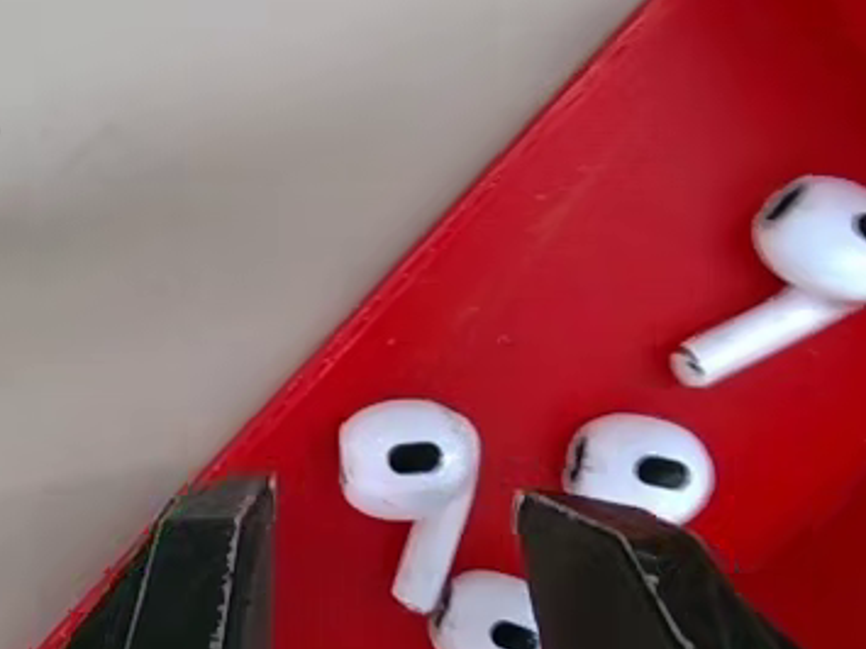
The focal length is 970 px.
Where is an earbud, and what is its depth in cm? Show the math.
Position in the image: (835, 237)
Endpoints: (755, 223), (810, 332)
Span in pixels = √((810 - 755)² + (332 - 223)²) = 122 px
Actual span ≈ 1.6 cm
Depth = focal length × actual span / span in pixels = 970 × 1.6 / 122 = 12.7 cm
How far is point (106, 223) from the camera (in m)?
0.12
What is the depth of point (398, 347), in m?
0.12
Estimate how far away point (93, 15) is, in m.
0.11
